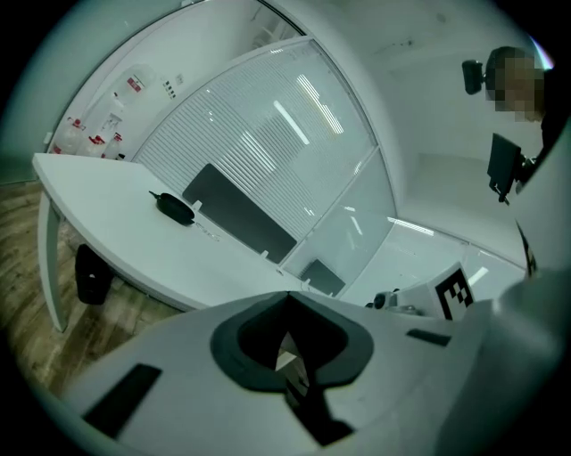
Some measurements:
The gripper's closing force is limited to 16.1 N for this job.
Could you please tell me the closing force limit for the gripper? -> 16.1 N
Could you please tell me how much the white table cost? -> Sorry, the photo can't show its price.
The blinds seen at (267, 134) — depth? Round it. -> 0.71 meters.
For this image, determine the depth of the spot at pixel (177, 240). Round it. -> 0.33 meters.
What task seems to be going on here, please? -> Possibly handling something with a gripper, though the exact task is unclear.
Range to the spot at pixel (346, 215)? Round it. -> 1.21 meters.
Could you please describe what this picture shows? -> A fisheye view from a gripper shows its dark jaws over a white surface, with a white table holding a dark object, a glass partition with blinds, and a person at the right edge.
